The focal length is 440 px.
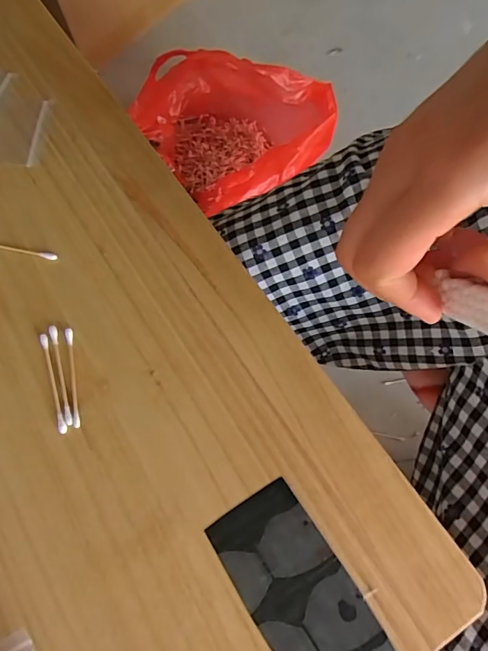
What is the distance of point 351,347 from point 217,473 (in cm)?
18.0

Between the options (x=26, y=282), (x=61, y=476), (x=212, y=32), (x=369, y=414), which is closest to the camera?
(x=61, y=476)

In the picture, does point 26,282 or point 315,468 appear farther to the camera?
point 26,282

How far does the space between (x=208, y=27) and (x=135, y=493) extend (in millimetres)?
1758

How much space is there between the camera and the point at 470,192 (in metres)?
0.14

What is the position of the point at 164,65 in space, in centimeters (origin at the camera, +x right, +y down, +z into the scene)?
(-14.5, -46.9, 81.3)

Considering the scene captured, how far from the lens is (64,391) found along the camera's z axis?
302mm

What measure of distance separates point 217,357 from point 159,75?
713mm

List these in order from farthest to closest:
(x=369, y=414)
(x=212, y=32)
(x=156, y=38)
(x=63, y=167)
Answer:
(x=212, y=32) → (x=156, y=38) → (x=369, y=414) → (x=63, y=167)

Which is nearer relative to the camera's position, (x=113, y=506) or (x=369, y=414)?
(x=113, y=506)

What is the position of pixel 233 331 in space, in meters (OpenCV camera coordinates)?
(-0.008, 0.005, 0.315)

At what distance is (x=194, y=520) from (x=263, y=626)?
7.2 cm

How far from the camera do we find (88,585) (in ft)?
0.86

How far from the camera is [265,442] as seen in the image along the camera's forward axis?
0.29 metres

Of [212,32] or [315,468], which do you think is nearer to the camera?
[315,468]

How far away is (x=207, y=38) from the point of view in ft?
5.38

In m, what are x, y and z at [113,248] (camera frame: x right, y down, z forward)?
(-0.102, -0.059, 0.342)

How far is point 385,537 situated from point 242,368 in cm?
13.9

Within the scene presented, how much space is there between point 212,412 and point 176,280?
10.3 cm

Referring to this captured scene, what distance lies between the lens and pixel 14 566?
0.871 ft

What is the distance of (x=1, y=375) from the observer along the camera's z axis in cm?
30.7

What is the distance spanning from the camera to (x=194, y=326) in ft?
1.05

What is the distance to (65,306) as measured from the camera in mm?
325
